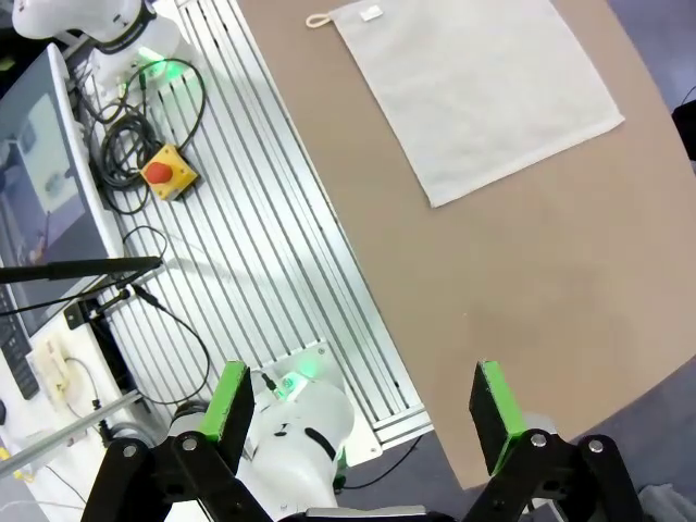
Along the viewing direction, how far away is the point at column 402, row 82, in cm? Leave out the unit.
51.1

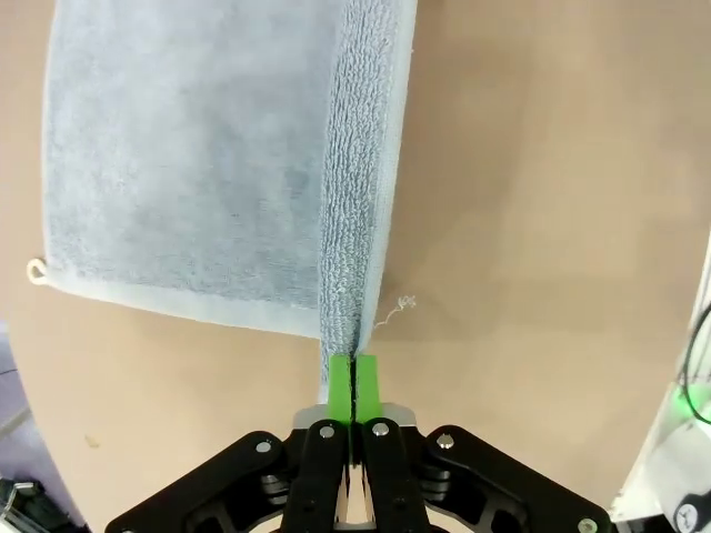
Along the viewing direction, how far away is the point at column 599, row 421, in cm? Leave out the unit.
23.5

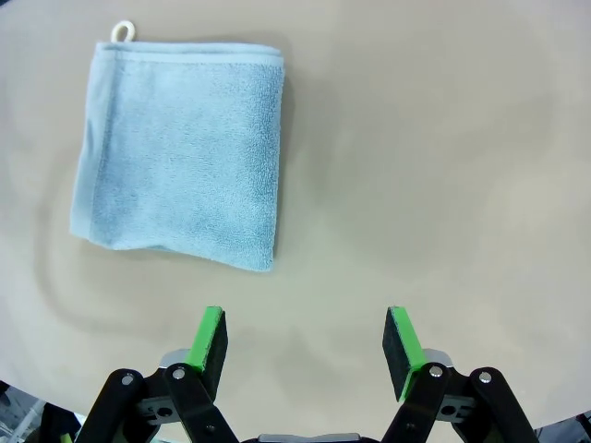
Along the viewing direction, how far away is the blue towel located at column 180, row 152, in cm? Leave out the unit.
25.0

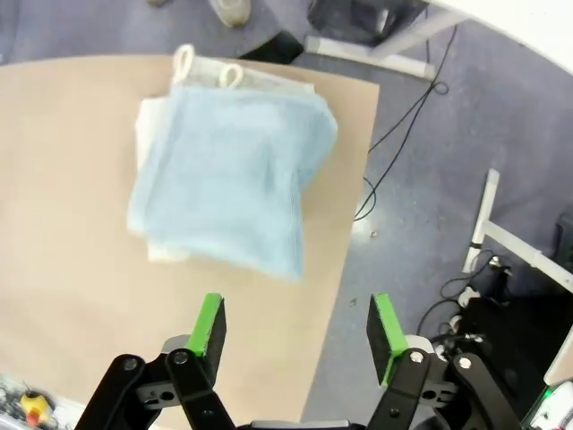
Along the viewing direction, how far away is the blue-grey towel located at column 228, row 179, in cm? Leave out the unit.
27.6

